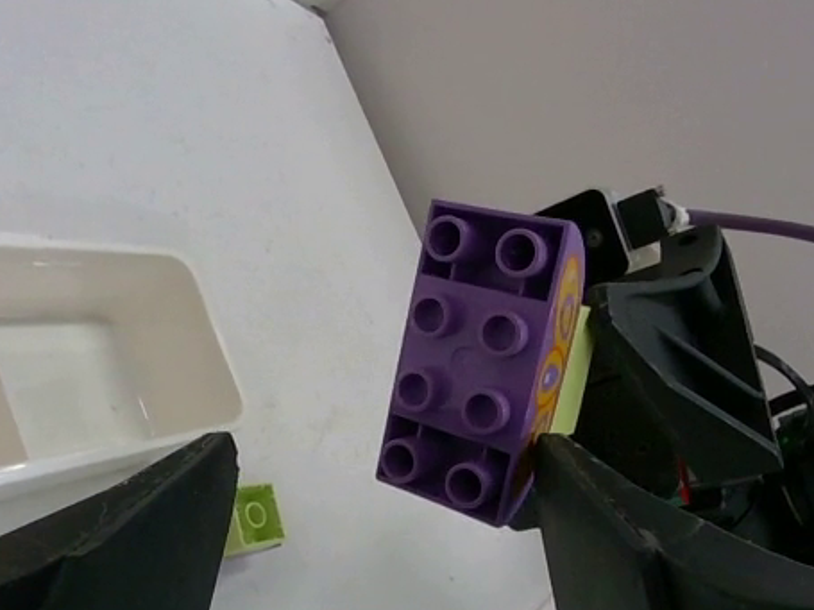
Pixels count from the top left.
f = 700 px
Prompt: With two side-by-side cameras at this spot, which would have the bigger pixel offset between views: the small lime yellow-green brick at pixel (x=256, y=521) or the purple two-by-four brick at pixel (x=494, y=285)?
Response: the purple two-by-four brick

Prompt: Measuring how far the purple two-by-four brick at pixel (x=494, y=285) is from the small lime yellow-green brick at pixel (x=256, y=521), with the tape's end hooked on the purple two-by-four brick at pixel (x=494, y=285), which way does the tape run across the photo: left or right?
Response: left

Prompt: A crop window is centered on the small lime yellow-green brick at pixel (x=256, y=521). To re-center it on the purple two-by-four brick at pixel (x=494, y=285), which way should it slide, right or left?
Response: right

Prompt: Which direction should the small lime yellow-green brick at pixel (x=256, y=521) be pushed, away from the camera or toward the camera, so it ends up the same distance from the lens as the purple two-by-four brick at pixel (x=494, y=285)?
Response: toward the camera

